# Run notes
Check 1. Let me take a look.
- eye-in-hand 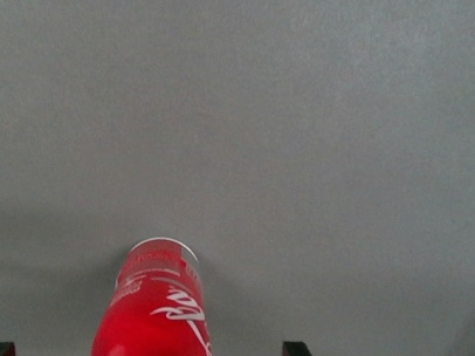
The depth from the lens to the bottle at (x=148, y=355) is 6.8 inches.
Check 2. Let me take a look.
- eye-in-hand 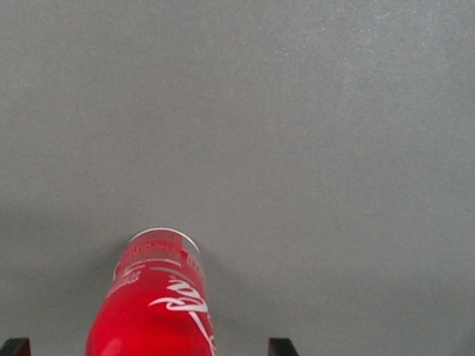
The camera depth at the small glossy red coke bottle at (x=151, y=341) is 6.3 inches.
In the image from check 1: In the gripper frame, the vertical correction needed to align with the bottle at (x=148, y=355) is 0.4 inches down.
